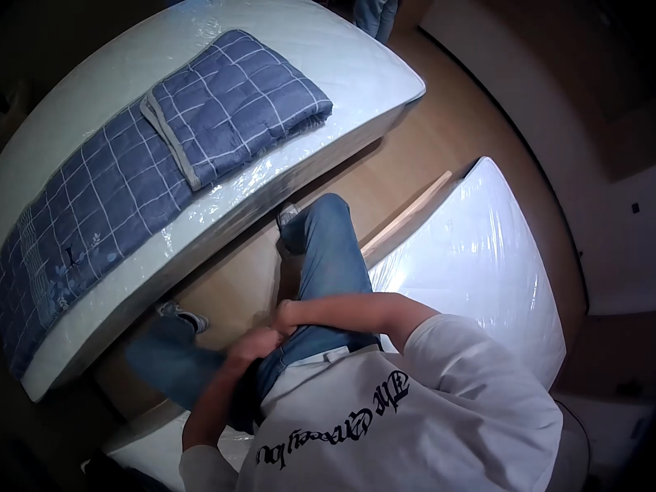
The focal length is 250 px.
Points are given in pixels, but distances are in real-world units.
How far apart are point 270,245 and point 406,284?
599 mm

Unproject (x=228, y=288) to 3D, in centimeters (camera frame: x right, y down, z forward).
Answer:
(-39.9, 17.2, 94.8)

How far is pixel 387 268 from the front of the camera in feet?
1.998

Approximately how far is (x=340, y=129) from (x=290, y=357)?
57.5 cm

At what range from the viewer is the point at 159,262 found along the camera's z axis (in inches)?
19.47

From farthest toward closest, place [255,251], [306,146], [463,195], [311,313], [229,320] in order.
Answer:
[255,251] > [229,320] > [463,195] > [306,146] > [311,313]

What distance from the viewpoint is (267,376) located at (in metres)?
0.424

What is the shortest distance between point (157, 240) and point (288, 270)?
0.582 meters

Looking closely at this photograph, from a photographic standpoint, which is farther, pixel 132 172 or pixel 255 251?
pixel 255 251

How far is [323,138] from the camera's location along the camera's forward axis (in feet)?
2.044

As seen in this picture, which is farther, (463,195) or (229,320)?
(229,320)

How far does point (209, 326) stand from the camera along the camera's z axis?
873 millimetres

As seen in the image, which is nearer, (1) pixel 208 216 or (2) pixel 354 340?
(2) pixel 354 340

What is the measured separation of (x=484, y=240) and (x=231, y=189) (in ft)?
2.398

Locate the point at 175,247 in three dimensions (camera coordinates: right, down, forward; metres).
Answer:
(-0.349, 0.004, 0.503)

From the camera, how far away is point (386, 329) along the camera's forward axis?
34.9cm

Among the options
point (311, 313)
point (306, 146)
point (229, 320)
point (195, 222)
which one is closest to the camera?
point (311, 313)

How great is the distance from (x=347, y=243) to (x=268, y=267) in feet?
1.751

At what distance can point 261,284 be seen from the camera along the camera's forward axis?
38.66 inches

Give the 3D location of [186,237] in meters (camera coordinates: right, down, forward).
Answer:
(-0.323, -0.020, 0.515)

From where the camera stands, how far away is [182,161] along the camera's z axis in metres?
0.459

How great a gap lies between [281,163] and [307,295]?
0.322 meters

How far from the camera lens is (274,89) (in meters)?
0.489
